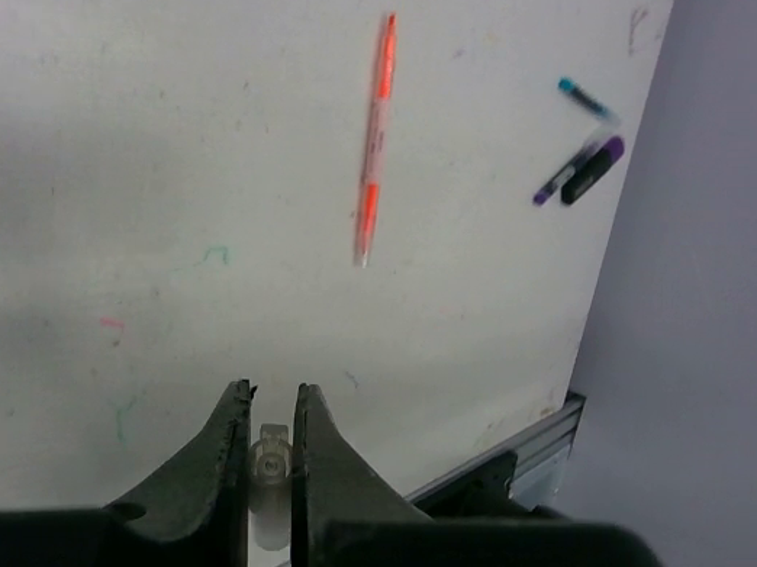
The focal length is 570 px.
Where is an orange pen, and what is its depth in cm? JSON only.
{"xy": [387, 55], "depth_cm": 32.2}
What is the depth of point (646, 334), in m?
0.696
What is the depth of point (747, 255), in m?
0.616
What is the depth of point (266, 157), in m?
0.286
